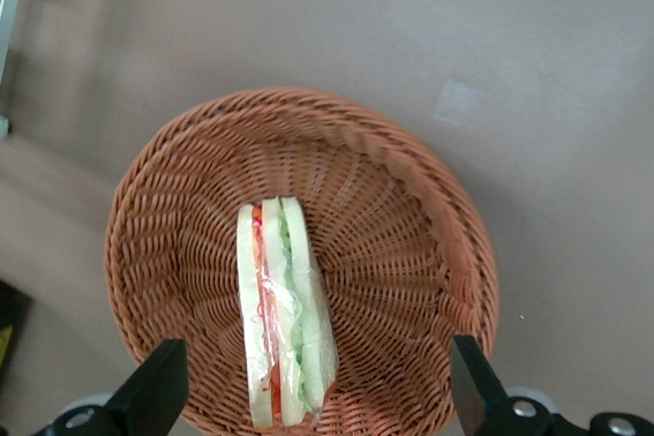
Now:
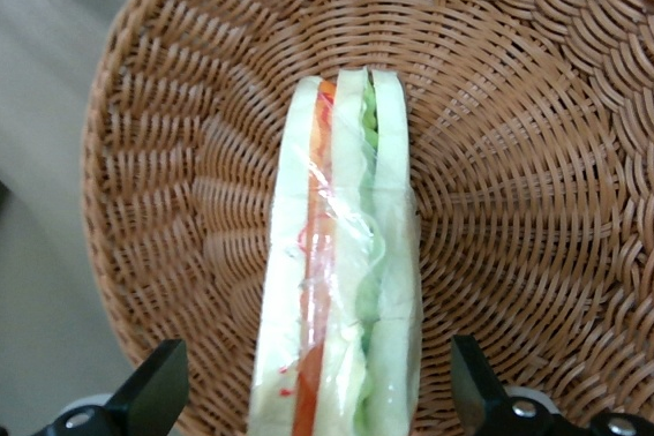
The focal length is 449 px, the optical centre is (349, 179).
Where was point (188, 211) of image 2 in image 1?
[179, 291]
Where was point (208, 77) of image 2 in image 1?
[178, 206]
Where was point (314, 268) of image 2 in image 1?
[268, 325]
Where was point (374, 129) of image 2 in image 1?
[287, 236]
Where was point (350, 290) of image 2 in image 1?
[287, 333]
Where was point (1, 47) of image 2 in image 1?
[9, 196]
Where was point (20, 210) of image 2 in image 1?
[43, 310]
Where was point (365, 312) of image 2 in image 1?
[296, 342]
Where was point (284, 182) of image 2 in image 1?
[243, 278]
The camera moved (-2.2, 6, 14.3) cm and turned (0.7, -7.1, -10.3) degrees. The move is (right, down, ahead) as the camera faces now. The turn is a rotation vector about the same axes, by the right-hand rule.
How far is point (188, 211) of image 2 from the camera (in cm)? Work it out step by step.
Same point in image 1: (179, 291)
Lens distortion: small
Corrected for the turn = (179, 291) rotated by (-0.7, 7.1, 10.3) degrees = (223, 266)
Shift in y = 266 - 211 = 55 px
Pixels from centre = 266 - 179 = 87 px
Depth = (focal length × move down - pixels from centre × move ahead) / shift = (449 × 6 - 87 × 14.3) / 55 = (2694 - 1244.1) / 55 = 1449.9 / 55 = 26.4 cm
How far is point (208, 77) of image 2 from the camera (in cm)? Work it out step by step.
Same point in image 1: (178, 206)
Lens distortion: small
Corrected for the turn = (178, 206) rotated by (-0.7, 7.1, 10.3) degrees = (236, 185)
Shift in y = 185 - 77 = 108 px
Pixels from centre = 185 - 179 = 6 px
Depth = (focal length × move down - pixels from centre × move ahead) / shift = (449 × 6 - 6 × 14.3) / 108 = (2694 - 85.8) / 108 = 2608.2 / 108 = 24.1 cm
